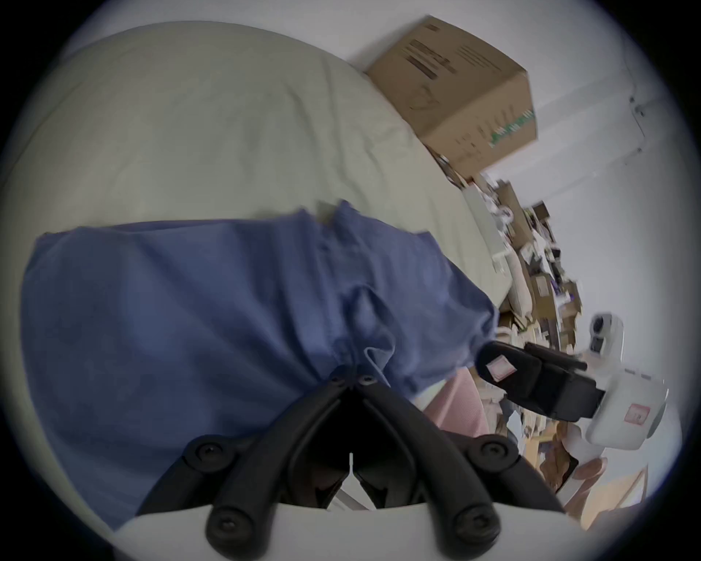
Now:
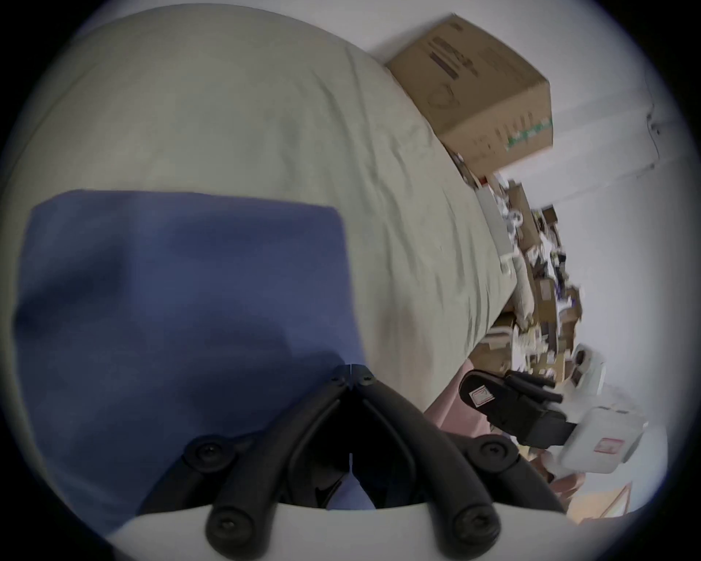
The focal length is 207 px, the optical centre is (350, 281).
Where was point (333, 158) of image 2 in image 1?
[296, 159]
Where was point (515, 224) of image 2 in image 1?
[505, 220]
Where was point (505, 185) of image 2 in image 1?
[494, 185]
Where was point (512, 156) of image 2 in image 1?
[497, 153]
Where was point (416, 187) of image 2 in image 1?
[392, 185]
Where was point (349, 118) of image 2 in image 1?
[318, 121]
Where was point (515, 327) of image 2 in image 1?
[513, 326]
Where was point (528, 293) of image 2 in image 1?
[525, 290]
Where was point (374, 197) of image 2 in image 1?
[341, 195]
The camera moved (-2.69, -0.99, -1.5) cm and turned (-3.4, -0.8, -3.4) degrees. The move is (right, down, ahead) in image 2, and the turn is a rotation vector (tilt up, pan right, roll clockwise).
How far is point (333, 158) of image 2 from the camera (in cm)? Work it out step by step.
In image 1: (296, 159)
Lens distortion: too large to triangulate
Estimated depth ≈ 19.3 cm
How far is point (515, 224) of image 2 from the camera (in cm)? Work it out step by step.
In image 1: (505, 220)
Lens distortion: too large to triangulate
Estimated depth ≈ 61.1 cm
